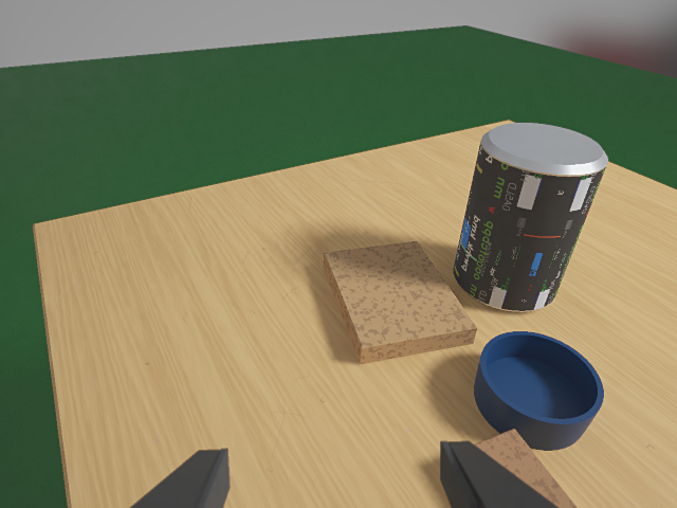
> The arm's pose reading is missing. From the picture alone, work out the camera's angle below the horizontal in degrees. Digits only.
36
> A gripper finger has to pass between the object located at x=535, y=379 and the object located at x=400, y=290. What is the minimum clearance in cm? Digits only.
1.7
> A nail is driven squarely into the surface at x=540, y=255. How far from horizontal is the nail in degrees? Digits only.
0
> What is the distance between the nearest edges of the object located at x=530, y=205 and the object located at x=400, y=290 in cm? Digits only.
1.5
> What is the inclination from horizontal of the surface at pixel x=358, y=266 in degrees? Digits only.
0
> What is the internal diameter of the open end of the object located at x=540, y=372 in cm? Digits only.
5.6
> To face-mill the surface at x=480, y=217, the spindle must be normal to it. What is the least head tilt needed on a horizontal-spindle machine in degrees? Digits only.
0
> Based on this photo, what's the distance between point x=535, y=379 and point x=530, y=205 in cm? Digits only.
10.0
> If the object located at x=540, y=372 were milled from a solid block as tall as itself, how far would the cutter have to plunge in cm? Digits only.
1.8
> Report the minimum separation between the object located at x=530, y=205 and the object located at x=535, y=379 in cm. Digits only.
4.0
